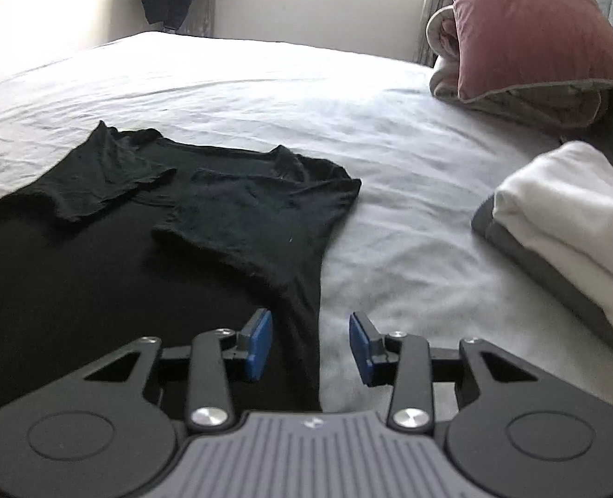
Is the point at (146, 85) farther from the camera than the point at (370, 23), or is it the other way around?
A: the point at (146, 85)
B: the point at (370, 23)
Answer: B: the point at (370, 23)
hey which is further back, the point at (535, 293) or the point at (288, 6)
A: the point at (288, 6)
B: the point at (535, 293)
Answer: A: the point at (288, 6)
what's the gap in depth from the point at (228, 292) to the point at (413, 157)
A: 12.5 inches
B: 8.1 inches
Answer: B: 8.1 inches
Tell me if the point at (217, 231) is beyond 4.3 inches from the camera.
A: Yes
B: No
Answer: A: Yes
Taking depth into account, what's the distance between the point at (535, 293) and the point at (146, 85)?
A: 15.1 inches
B: 7.7 inches
C: 3.9 inches
D: 29.6 inches
Answer: D: 29.6 inches
